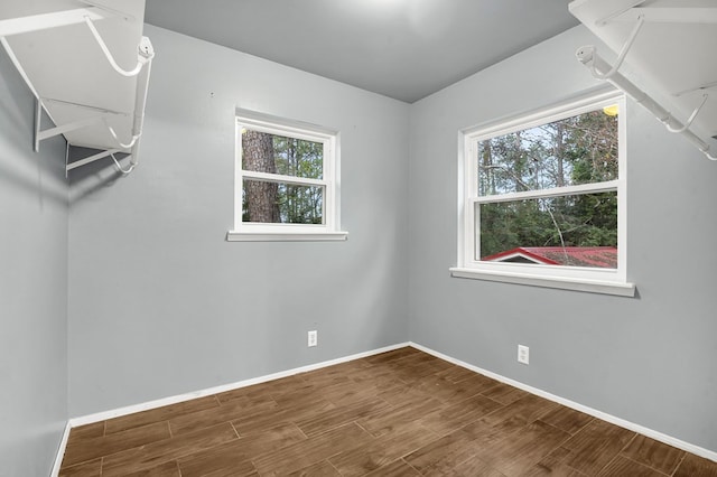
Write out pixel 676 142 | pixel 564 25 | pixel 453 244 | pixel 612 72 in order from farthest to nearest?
pixel 453 244 > pixel 564 25 > pixel 676 142 > pixel 612 72

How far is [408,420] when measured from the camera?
2180 millimetres

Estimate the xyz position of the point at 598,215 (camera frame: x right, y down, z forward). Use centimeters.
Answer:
(157, -15, 233)

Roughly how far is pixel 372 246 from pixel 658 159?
2.11 metres

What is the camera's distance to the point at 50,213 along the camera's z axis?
1646 mm

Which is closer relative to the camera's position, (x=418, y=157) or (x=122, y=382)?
(x=122, y=382)

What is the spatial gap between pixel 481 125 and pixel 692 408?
7.40ft

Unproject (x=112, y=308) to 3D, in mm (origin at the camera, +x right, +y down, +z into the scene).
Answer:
(-1501, 427, 2180)

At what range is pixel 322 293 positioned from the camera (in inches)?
119

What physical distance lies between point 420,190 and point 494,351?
61.7 inches

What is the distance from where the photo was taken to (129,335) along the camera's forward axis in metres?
2.23

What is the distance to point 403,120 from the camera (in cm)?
356

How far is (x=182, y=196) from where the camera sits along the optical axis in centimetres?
240

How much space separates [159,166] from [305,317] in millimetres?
1534

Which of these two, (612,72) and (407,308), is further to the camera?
(407,308)

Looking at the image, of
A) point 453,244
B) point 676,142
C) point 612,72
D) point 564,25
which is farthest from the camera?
point 453,244

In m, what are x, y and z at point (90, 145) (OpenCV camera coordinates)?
(-1.52, -0.53, 2.02)

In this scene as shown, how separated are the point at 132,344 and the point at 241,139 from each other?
1.60 metres

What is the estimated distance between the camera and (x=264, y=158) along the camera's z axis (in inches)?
113

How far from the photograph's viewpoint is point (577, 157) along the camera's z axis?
8.01ft

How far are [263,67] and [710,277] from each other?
3.07m

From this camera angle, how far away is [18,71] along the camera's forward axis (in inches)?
45.7

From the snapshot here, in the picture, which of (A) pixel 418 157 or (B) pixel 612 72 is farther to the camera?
(A) pixel 418 157
